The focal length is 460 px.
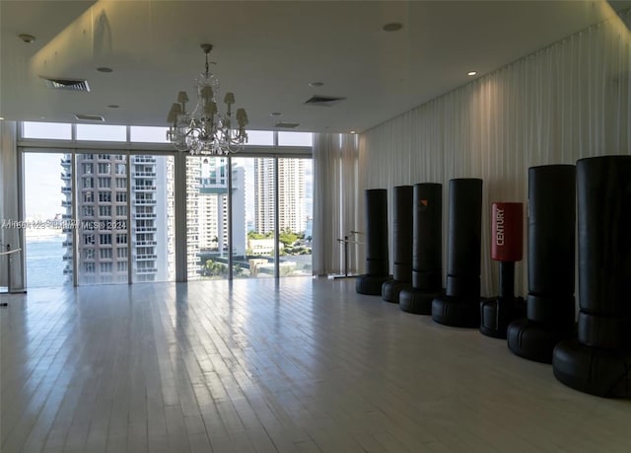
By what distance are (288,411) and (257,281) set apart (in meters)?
6.93

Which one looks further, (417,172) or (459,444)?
(417,172)

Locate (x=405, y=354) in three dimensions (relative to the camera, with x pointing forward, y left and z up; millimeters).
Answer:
(4680, -920, -1307)

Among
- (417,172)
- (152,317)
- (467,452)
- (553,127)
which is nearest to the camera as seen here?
(467,452)

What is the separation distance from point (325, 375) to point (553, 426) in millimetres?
1809

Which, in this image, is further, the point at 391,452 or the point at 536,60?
the point at 536,60

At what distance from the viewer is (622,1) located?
169 inches

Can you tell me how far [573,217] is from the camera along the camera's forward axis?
14.7 feet

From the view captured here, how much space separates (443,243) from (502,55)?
10.3 feet

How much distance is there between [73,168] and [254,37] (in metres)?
6.66

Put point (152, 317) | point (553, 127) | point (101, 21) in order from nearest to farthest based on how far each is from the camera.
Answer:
point (101, 21) < point (553, 127) < point (152, 317)

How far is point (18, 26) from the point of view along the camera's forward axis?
441 cm

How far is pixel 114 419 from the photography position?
10.5 feet

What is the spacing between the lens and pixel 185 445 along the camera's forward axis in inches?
111

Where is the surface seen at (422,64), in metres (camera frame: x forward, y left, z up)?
(5.86, -1.37, 2.06)

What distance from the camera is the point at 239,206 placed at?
35.7 ft

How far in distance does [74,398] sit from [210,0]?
3.49 meters

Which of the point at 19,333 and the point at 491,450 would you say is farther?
the point at 19,333

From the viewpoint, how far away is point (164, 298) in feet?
26.7

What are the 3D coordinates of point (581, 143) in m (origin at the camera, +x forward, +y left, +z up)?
(4.94, -2.86, 0.89)

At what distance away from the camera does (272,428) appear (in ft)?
10.0

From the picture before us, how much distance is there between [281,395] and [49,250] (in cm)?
812

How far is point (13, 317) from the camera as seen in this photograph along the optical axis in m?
6.62
